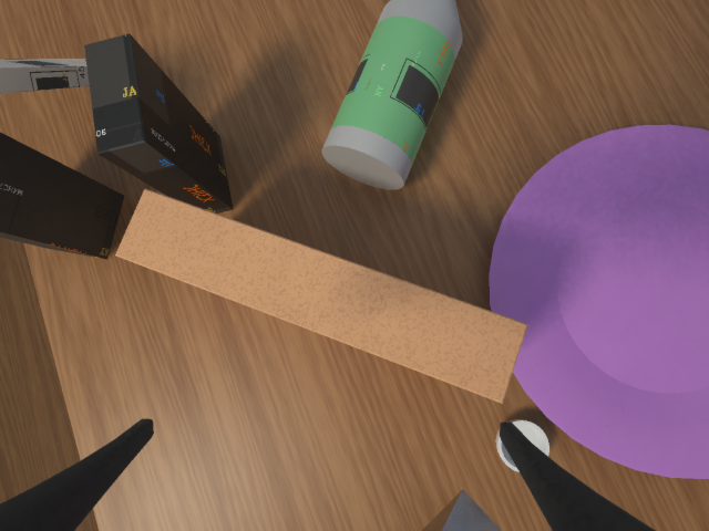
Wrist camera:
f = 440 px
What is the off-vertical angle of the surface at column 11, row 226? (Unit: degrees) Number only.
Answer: 0
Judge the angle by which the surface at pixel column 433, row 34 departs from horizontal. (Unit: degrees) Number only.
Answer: 28
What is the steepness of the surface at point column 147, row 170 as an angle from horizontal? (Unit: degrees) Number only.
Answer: 90
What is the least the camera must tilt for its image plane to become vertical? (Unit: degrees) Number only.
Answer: 80
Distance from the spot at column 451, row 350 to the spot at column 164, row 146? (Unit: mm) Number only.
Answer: 192
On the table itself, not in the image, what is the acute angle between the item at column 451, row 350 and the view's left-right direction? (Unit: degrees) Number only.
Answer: 20
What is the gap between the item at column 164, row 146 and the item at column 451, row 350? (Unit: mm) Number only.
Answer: 15
